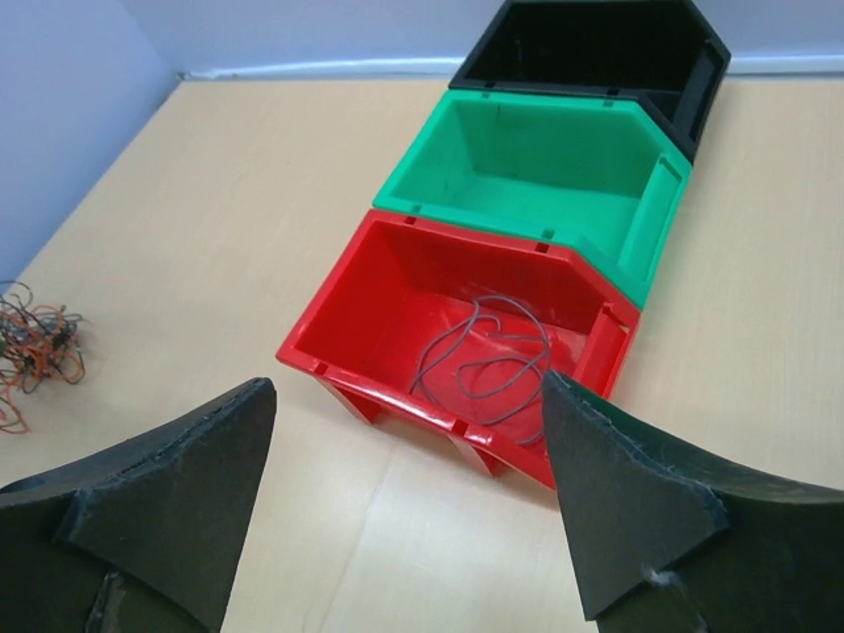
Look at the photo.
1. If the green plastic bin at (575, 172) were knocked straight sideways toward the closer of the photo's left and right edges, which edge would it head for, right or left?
right
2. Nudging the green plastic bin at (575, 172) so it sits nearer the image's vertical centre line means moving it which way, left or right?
left
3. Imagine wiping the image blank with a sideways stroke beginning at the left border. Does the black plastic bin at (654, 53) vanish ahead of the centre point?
no
